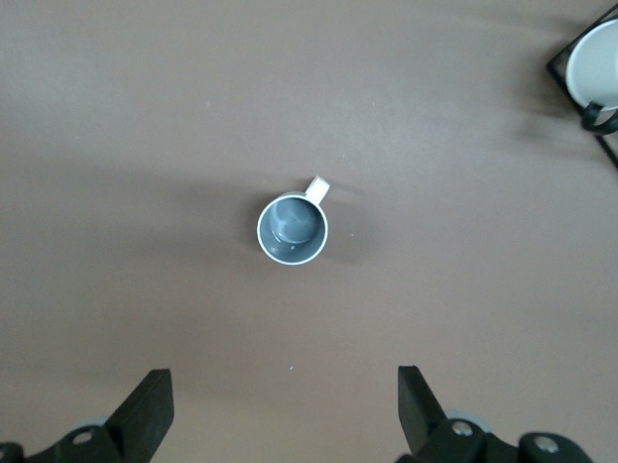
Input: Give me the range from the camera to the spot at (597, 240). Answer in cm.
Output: 52.8 centimeters
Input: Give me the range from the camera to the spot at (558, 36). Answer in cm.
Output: 48.0 centimeters
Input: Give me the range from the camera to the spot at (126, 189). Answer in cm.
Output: 52.7 centimeters
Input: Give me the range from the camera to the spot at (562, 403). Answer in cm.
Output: 57.5 centimeters
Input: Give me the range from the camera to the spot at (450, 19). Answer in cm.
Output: 47.9 centimeters
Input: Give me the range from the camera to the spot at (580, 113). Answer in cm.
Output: 49.1 centimeters
